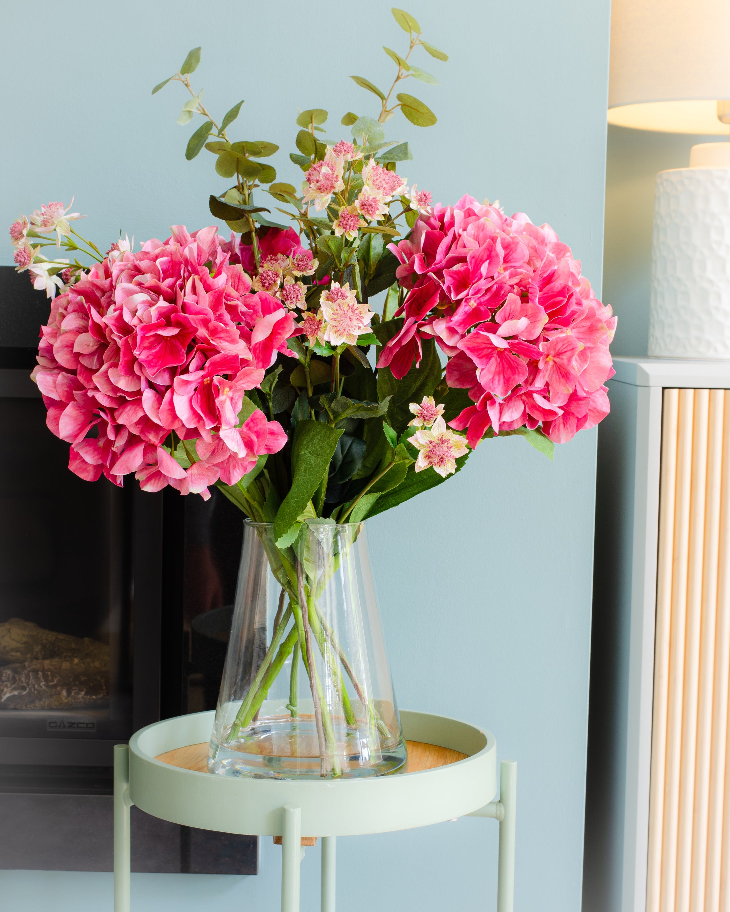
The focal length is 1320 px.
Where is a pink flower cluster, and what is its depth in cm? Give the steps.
Location: (162, 365)
Edge pixels: (118, 483), (212, 228)
Size in the image = √((212 − 118)² + (483 − 228)²) = 272 px
Actual size ≈ 19.9 cm
Depth = focal length × actual size / size in the image = 1320 × 19.9 / 272 = 96.6 cm
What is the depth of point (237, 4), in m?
1.371
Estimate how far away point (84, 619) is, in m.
1.439
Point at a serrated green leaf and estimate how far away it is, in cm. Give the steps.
Location: (306, 470)
Edge pixels: (277, 544), (322, 421)
Size in the image = √((322 − 277)² + (544 − 421)²) = 131 px
Actual size ≈ 10.2 cm
Depth = focal length × actual size / size in the image = 1320 × 10.2 / 131 = 102.8 cm
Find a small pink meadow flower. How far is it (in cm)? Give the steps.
Location: (438, 448)
Edge pixels: (415, 432), (455, 461)
Size in the image = √((455 − 415)² + (461 − 432)²) = 49 px
Actual size ≈ 3.7 cm
Depth = focal length × actual size / size in the image = 1320 × 3.7 / 49 = 99.7 cm
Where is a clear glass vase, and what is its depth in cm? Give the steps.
Location: (307, 662)
Edge pixels: (307, 522), (307, 777)
Size in the image = 777 − 522 = 255 px
Actual size ≈ 21.0 cm
Depth = focal length × actual size / size in the image = 1320 × 21.0 / 255 = 108.7 cm
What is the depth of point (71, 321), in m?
0.978
